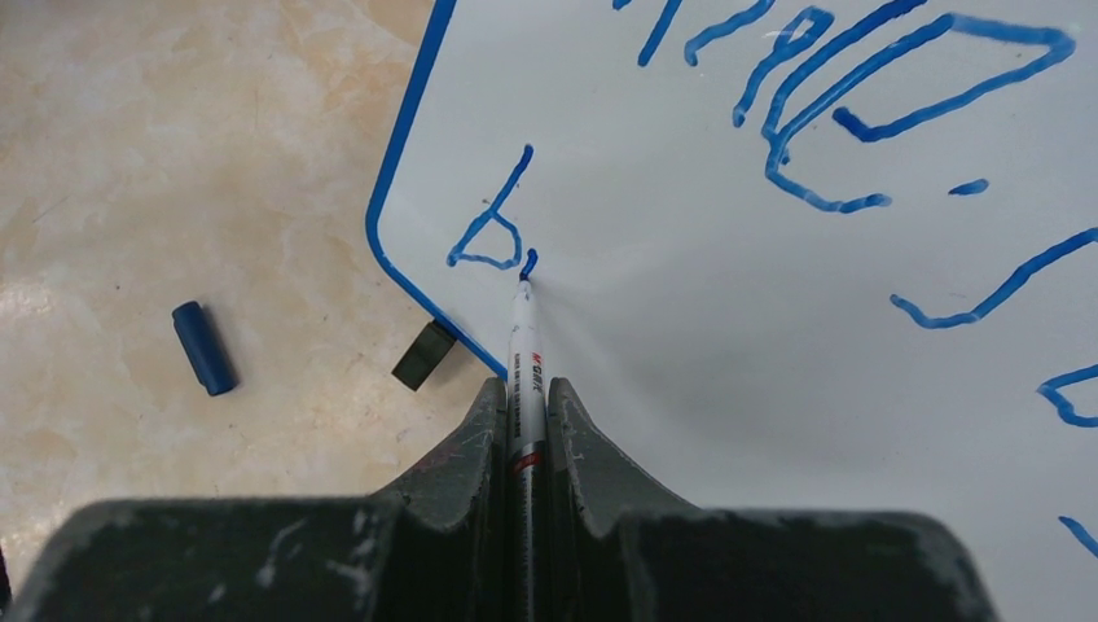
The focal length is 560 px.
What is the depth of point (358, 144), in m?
0.262
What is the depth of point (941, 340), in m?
0.139
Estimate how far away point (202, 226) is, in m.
0.256
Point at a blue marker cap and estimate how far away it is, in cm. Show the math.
Pixel: (196, 333)
Edge pixels: (184, 305), (223, 392)
Span in the image = sqrt((223 - 184)^2 + (392 - 305)^2) = 95 px
Physical span: about 4.2 cm
Distance = focal length * physical span / span in the image = 560 * 4.2 / 95 = 24.8 cm
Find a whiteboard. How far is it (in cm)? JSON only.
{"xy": [790, 180], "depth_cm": 13.8}
